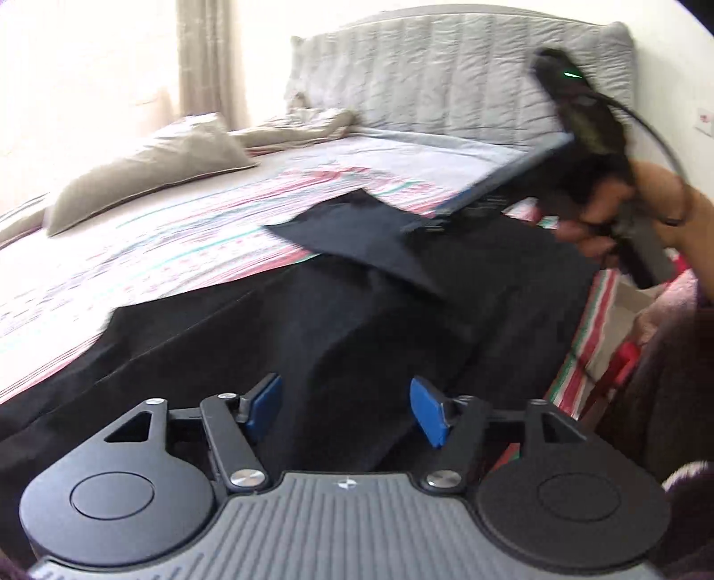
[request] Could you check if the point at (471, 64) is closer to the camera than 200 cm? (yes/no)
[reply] yes
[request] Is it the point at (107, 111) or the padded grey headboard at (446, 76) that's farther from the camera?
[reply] Probably the point at (107, 111).
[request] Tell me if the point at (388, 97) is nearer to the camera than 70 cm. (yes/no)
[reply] no
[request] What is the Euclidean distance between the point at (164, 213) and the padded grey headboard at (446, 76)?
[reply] Roughly 106.2 cm.
